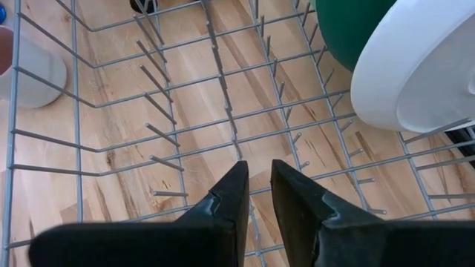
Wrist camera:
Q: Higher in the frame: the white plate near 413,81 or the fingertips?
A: The white plate near 413,81 is higher in the frame.
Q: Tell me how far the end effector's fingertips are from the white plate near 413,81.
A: The gap is 0.138 m.
